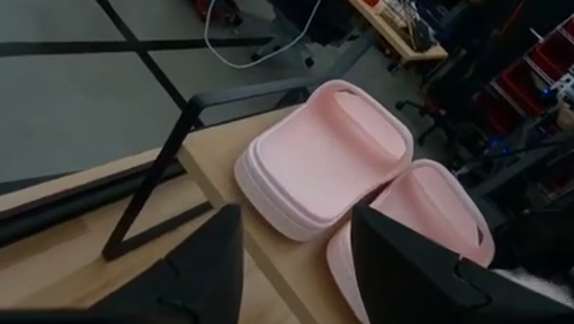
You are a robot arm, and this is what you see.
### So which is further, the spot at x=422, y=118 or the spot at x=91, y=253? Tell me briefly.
the spot at x=422, y=118

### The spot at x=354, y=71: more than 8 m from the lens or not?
no

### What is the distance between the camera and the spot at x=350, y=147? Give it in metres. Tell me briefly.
Depth: 0.37 m.

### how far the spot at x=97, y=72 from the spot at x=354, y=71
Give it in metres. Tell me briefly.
roughly 2.48 m

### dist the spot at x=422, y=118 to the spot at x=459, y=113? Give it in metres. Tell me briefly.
0.32 m

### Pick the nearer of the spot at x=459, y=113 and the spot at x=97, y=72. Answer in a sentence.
That would be the spot at x=97, y=72.

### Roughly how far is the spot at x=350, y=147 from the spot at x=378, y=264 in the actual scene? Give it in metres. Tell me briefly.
0.28 m or so.

